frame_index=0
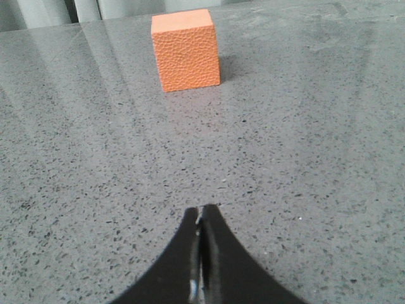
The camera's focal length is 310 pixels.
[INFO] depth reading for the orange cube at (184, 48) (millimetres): 293
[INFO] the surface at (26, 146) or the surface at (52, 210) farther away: surface at (26, 146)
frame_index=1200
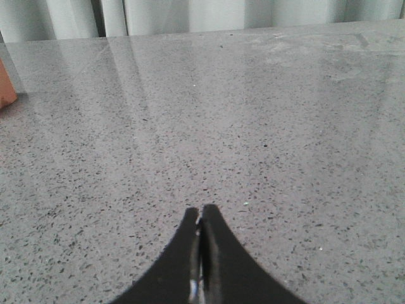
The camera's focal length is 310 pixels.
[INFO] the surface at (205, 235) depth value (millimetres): 91
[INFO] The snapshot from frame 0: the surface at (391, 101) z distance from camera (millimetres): 257
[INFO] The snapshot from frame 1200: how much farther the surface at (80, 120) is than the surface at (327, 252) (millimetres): 153
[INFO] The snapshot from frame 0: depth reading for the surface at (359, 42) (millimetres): 368
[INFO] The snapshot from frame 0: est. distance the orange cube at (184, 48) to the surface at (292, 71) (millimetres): 116
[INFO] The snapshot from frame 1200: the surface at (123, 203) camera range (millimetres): 215
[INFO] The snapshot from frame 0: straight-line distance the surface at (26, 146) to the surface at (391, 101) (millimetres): 305
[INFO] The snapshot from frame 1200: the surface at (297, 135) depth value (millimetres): 275
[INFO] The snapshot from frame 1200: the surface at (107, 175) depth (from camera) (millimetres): 244
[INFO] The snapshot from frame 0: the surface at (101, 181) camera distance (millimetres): 217
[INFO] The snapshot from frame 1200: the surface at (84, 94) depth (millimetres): 385
